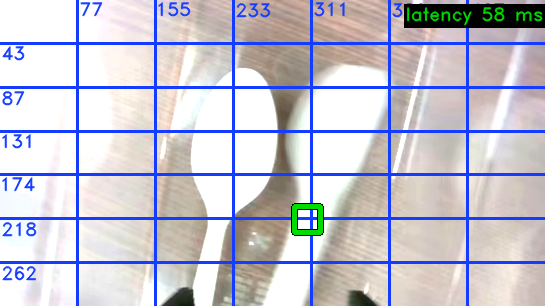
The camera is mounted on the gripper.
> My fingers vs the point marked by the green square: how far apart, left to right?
Looks like 0.018 m to the right.
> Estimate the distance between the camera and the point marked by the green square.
Somewhere near 0.165 m.
